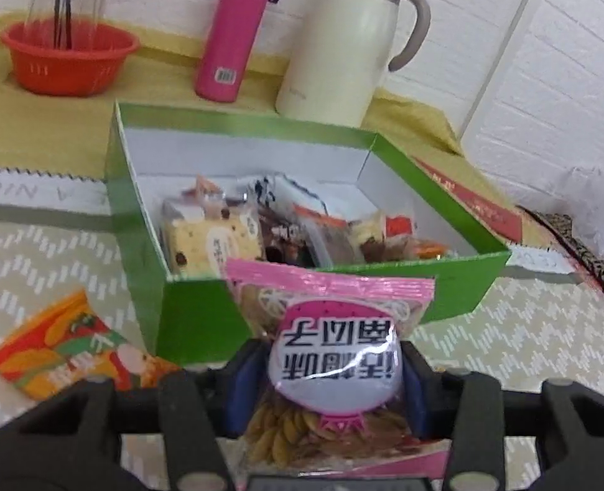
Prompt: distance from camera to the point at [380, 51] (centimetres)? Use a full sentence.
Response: The camera sees the point at [380, 51] at a depth of 59 centimetres.

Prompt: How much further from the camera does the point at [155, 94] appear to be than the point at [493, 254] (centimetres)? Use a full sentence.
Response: Taking the point at [493, 254] as the reference, the point at [155, 94] is farther away by 23 centimetres.

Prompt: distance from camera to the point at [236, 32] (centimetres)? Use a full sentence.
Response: The point at [236, 32] has a depth from the camera of 57 centimetres.

